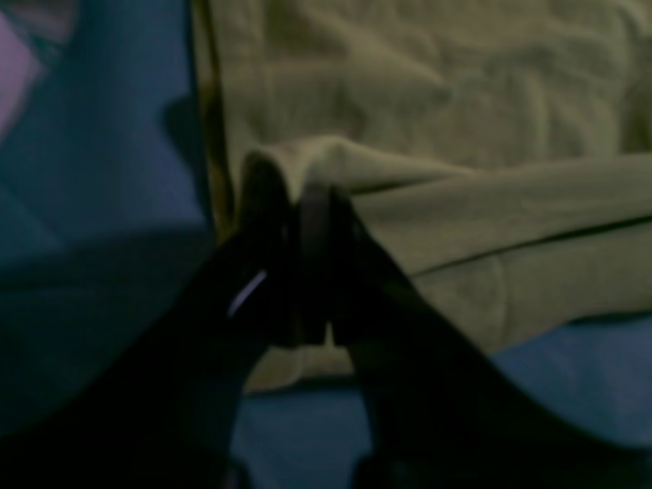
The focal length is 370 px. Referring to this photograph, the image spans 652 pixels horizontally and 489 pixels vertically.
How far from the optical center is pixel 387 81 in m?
0.168

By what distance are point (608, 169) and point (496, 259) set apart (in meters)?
0.073

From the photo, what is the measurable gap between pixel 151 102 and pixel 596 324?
23.0cm

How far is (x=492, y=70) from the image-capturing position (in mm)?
185

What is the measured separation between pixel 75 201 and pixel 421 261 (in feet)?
0.453

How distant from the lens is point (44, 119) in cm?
13.6

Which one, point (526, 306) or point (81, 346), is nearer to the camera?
point (81, 346)

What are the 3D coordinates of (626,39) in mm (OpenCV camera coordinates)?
(164, -113, 207)

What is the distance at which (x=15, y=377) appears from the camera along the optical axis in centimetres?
12.2

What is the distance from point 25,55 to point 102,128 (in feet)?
0.132

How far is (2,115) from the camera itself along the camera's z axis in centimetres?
13.2

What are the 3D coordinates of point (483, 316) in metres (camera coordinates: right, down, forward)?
(0.069, 0.032, 0.165)

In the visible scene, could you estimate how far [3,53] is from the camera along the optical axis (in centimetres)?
13.5

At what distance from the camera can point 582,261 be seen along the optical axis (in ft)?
0.592

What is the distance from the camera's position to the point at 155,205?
0.142 meters

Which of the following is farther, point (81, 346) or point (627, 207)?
point (627, 207)

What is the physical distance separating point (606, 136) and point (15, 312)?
277 mm

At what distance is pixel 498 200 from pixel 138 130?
0.507ft

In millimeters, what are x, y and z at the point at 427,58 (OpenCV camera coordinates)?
(48, -89, 179)

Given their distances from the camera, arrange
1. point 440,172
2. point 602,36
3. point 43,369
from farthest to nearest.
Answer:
point 602,36
point 440,172
point 43,369

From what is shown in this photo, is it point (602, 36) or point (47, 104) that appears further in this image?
point (602, 36)

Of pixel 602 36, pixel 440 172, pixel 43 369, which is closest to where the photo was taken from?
pixel 43 369

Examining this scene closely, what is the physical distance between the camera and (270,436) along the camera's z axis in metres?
0.141
